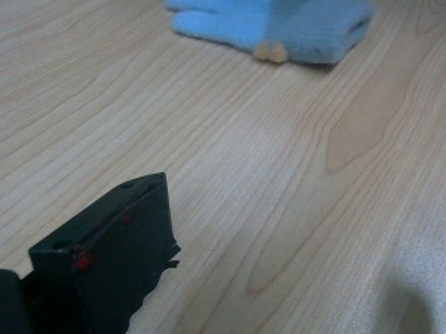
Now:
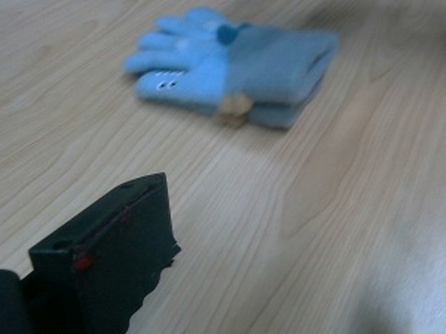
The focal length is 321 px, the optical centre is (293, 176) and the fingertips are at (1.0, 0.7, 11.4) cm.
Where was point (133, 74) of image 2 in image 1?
[171, 9]
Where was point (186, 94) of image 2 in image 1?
[223, 37]
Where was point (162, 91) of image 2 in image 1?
[198, 31]
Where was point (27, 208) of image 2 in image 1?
[59, 125]
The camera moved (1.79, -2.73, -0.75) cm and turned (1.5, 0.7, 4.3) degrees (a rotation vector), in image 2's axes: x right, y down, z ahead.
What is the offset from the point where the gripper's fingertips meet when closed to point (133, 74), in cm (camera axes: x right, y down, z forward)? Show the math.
In image 1: (171, 9)
Lens distortion: small
With the camera's turn undone = (171, 9) rotated by (-1.5, -0.7, -4.3) degrees = (156, 28)
Parallax in y = 28 - 74 = -46 px
Pixels from centre = 28 - 176 = -148 px
Depth = (focal length * move down - pixels from centre * move ahead) / parallax = (321 * (-2.73) - (-148) * (-0.75)) / (-46) = (-876.33 - 111) / (-46) = -987.33 / (-46) = 21.5 cm
Right of the camera ~ -10.8 cm
Down from the camera ~ -7.0 cm
From the fingertips = (right, down, depth) - fingertips = (-10.8, -7.0, 21.5) - (1.0, 0.7, 11.4) = (-11.8, -7.7, 10.1) cm
Is that point where the fingertips would close? no
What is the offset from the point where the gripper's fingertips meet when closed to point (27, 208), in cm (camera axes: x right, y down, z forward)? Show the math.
In image 1: (59, 125)
Lens distortion: small
With the camera's turn undone = (59, 125) rotated by (-1.5, -0.7, -4.3) degrees = (51, 151)
Parallax in y = 151 - 208 = -57 px
Pixels from centre = 151 - 176 = -25 px
Depth = (focal length * move down - pixels from centre * move ahead) / parallax = (321 * (-2.73) - (-25) * (-0.75)) / (-57) = (-876.33 - 18.75) / (-57) = -895.08 / (-57) = 15.7 cm
Right of the camera ~ -13.2 cm
Down from the camera ~ 1.5 cm
From the fingertips = (right, down, depth) - fingertips = (-13.2, 1.5, 15.7) - (1.0, 0.7, 11.4) = (-14.2, 0.8, 4.3) cm
Is that point where the fingertips would close? no
